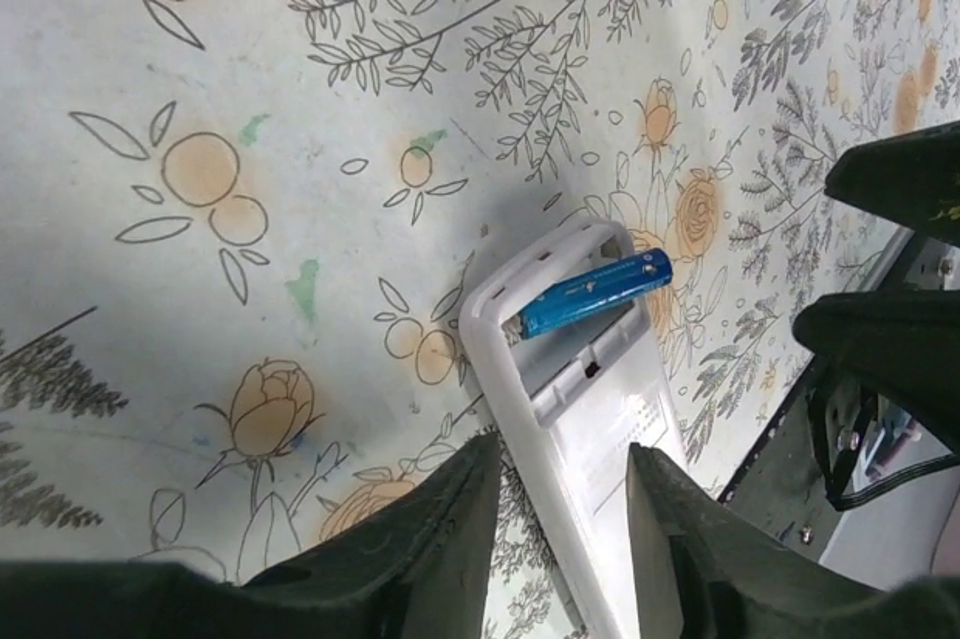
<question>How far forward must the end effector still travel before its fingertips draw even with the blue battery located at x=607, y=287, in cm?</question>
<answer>4.1</answer>
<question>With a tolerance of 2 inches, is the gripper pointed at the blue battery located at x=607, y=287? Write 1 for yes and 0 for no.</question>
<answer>1</answer>
